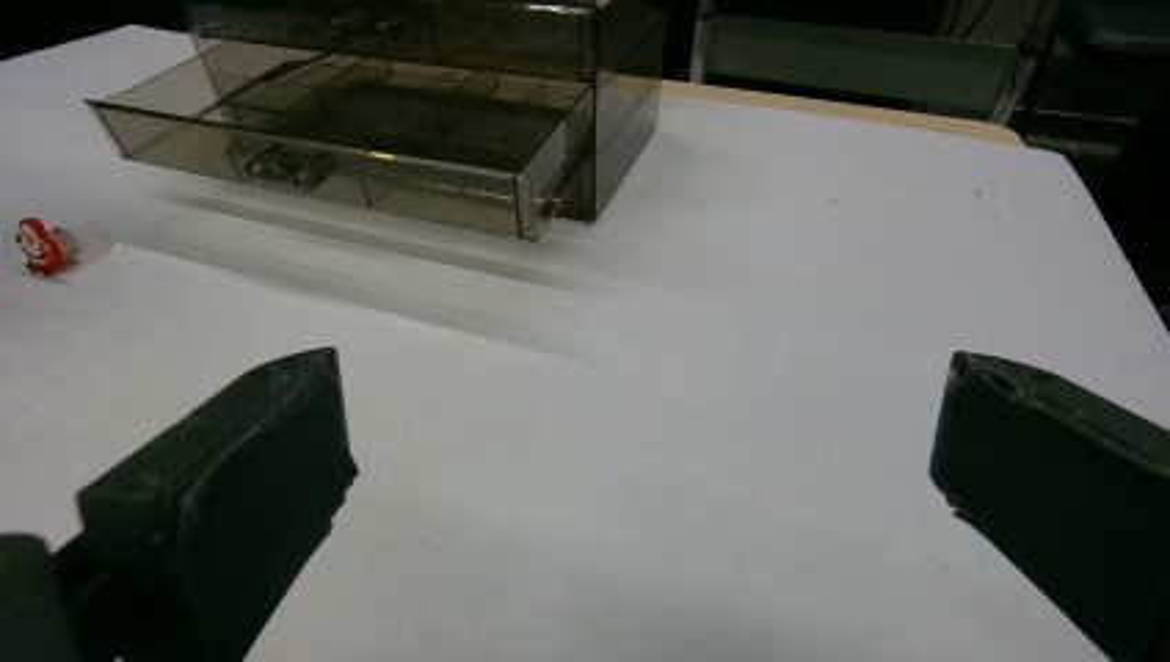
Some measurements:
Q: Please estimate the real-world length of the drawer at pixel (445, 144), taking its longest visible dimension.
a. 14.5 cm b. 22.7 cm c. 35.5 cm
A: b
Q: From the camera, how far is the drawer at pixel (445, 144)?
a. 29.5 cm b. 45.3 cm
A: a
